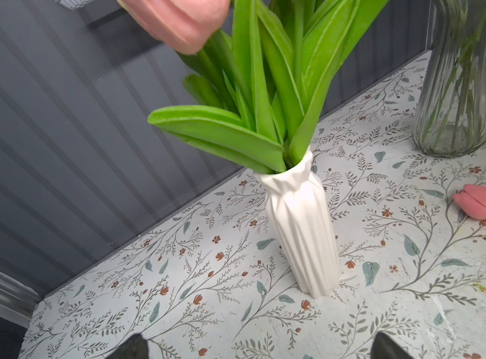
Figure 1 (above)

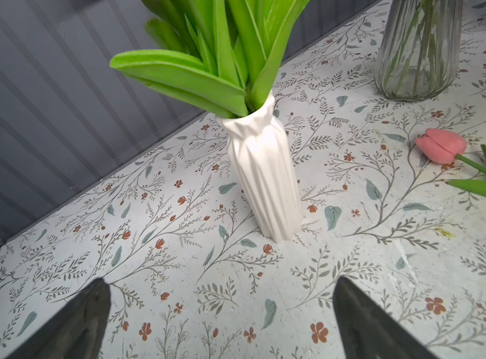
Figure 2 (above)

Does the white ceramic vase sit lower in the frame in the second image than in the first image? No
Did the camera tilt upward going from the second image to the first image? Yes
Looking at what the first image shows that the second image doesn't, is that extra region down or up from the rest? Up
